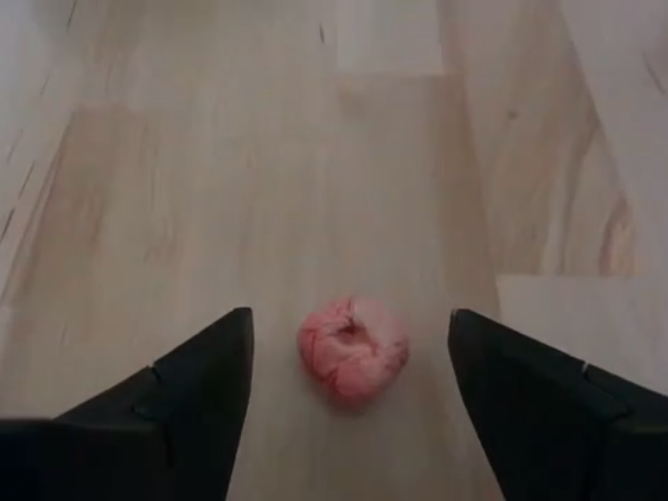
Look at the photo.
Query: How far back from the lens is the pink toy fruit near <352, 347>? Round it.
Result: About 0.11 meters
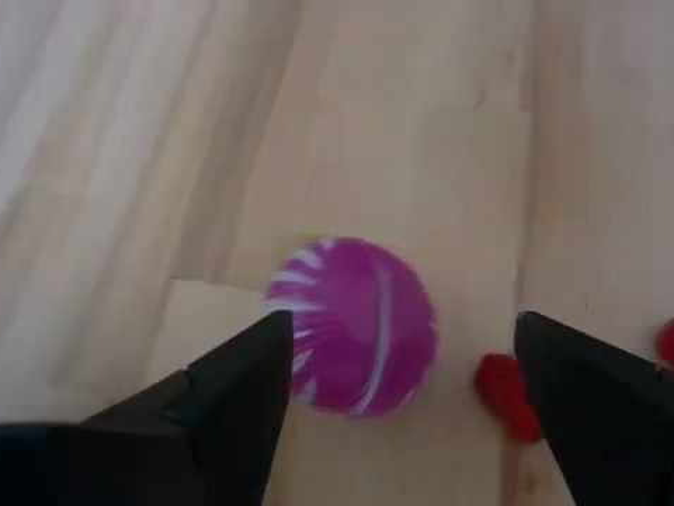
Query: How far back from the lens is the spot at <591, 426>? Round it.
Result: About 0.08 meters
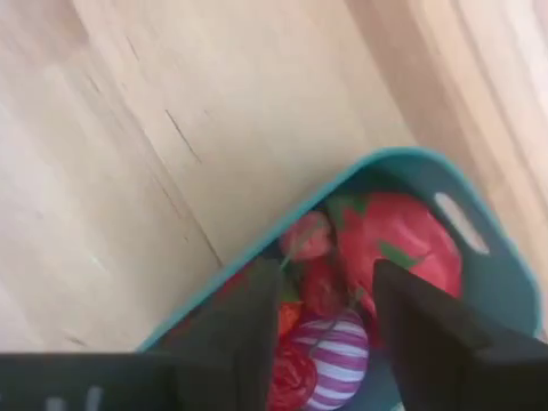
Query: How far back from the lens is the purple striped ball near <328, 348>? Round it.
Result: About 0.14 meters
